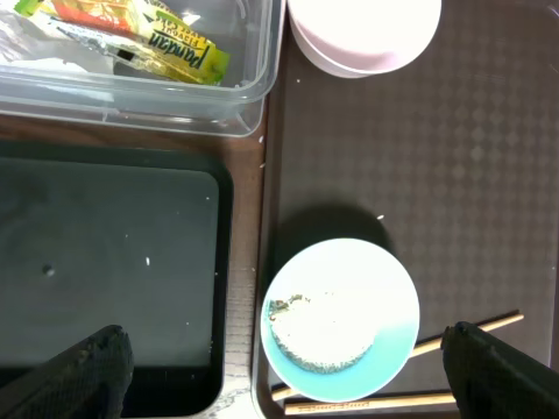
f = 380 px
The light-blue bowl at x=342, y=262 is how far from the camera? A rough figure will do.
Answer: 307mm.
How far do the fingertips need to slide left or right to match up with the black tray at x=44, y=215? A rough figure will do.
Answer: 181mm to the left.
Along the approach direction, how far must the gripper still advance to reach the black tray at x=44, y=215? A rough figure will do.
Answer: 182mm.
